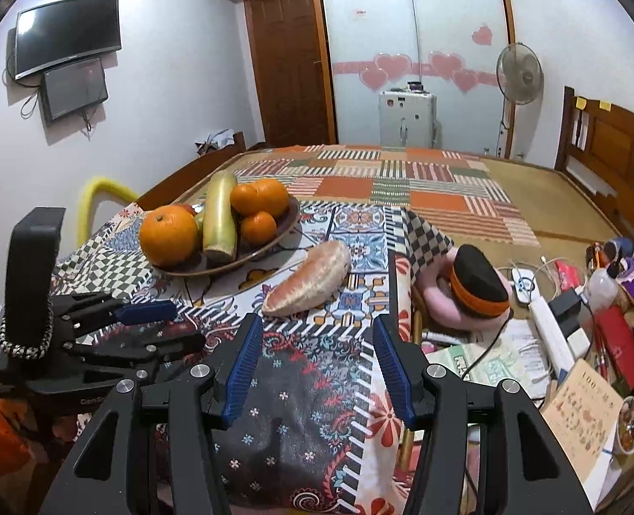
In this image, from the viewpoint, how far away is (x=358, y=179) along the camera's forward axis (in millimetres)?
893

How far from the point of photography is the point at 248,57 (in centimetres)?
218.8

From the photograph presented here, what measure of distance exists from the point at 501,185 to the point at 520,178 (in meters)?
0.212

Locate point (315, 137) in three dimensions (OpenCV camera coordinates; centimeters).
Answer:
(-1.5, -130.0, 264.9)

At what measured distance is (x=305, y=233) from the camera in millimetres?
305

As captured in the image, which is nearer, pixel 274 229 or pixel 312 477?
pixel 312 477

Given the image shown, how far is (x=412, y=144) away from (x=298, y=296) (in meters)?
1.703

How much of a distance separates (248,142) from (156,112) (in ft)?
4.449

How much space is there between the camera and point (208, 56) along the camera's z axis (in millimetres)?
1688

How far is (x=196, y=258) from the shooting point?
27.0cm

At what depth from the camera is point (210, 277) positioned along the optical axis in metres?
0.258

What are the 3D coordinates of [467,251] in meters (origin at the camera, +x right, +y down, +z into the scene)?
(0.251, -0.010, 0.390)

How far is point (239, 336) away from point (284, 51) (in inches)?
116.22

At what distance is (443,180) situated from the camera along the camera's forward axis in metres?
0.845

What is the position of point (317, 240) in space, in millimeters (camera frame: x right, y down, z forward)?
(1, -19, 292)

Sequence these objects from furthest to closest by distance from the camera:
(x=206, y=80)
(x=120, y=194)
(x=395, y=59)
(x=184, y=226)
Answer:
1. (x=206, y=80)
2. (x=395, y=59)
3. (x=120, y=194)
4. (x=184, y=226)

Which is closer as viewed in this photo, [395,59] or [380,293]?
[380,293]

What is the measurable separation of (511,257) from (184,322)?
64.9 cm

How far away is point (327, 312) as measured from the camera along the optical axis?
20.9cm

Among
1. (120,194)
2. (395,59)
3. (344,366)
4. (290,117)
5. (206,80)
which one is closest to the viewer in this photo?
(344,366)

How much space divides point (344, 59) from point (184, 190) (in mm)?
1592

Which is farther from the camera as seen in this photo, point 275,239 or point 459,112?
point 459,112

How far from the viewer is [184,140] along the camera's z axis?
1.684 metres
